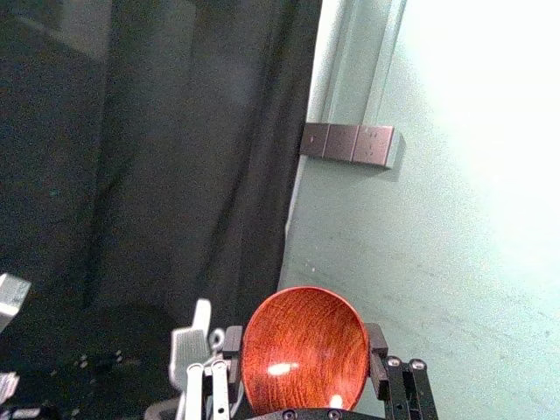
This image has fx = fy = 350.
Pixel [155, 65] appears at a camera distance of 0.761 meters.
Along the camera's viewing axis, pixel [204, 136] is 0.860 meters out.
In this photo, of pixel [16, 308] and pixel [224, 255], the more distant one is pixel [224, 255].
